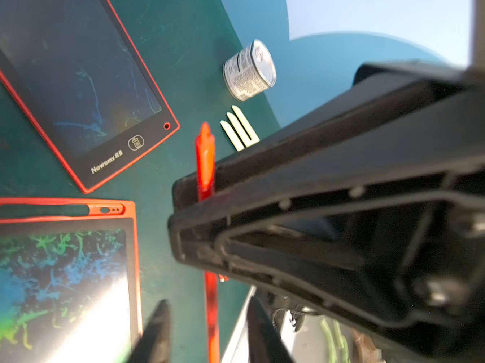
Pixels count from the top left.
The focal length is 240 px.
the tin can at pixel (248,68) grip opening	9 centimeters
